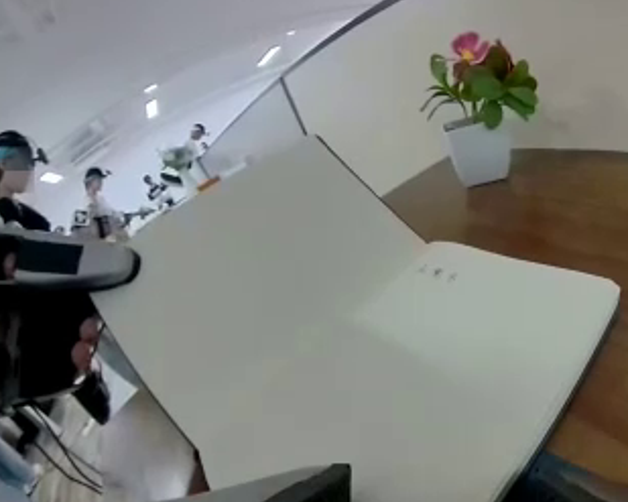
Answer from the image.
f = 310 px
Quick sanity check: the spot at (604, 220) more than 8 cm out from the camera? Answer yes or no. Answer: Yes
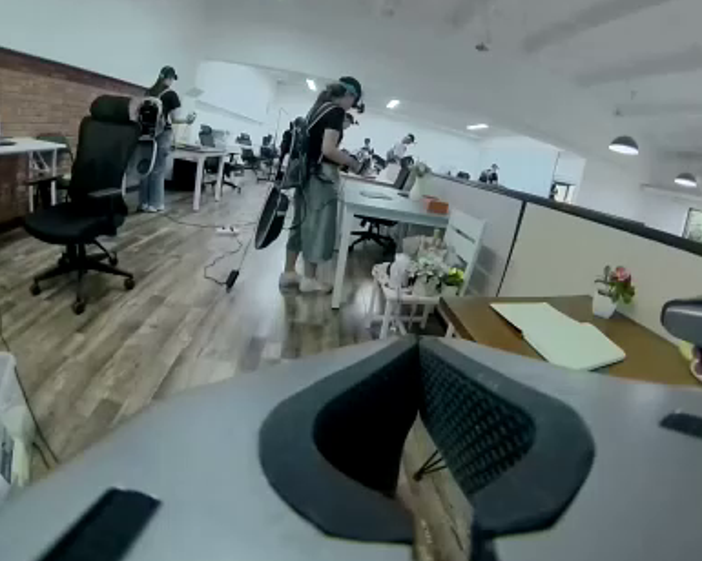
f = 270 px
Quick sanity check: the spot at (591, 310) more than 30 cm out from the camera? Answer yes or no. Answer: Yes
